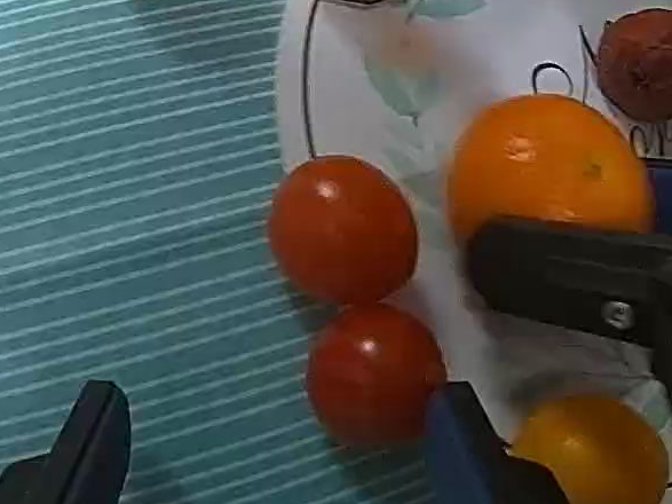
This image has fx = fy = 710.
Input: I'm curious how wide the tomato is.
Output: That'd be about 1.0 inches.
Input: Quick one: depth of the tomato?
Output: Roughly 4.8 inches.
